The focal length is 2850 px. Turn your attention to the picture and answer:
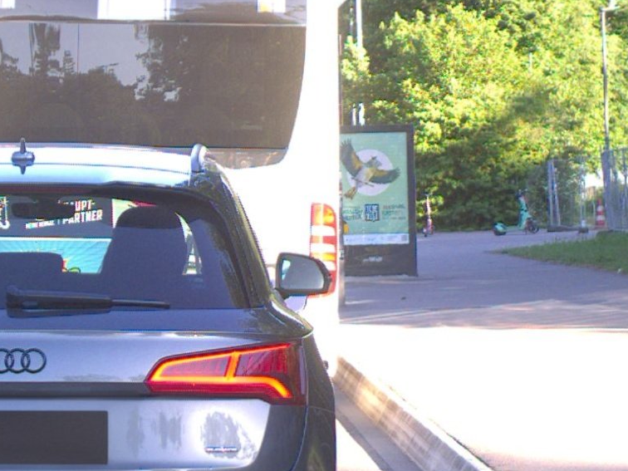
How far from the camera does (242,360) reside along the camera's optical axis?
781 cm

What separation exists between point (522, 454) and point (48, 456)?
6.97 m

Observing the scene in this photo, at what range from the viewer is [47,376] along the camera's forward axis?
765 cm

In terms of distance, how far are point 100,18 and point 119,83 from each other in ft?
1.33

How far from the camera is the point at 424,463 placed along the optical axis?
15.8 m

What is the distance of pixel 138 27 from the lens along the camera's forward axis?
17.2 m

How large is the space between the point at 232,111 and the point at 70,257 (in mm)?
9486

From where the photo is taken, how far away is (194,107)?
1722 cm

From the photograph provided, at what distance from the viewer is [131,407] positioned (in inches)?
302

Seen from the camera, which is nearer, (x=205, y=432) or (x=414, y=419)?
(x=205, y=432)

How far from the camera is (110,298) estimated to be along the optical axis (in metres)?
7.78

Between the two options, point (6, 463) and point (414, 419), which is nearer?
point (6, 463)

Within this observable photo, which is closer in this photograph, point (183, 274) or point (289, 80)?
point (183, 274)

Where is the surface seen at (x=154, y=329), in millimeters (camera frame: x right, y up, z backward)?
(-437, -255, -7759)

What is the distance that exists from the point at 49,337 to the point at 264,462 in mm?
676

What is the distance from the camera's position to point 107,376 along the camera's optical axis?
25.1 ft

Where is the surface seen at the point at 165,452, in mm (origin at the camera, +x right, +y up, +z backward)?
(-403, -584, -7718)

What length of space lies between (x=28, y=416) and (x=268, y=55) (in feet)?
31.6

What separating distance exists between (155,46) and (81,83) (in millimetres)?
499

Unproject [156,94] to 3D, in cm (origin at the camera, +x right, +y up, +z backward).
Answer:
(-95, 85, -1716)

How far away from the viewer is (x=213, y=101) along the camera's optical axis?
17167 millimetres
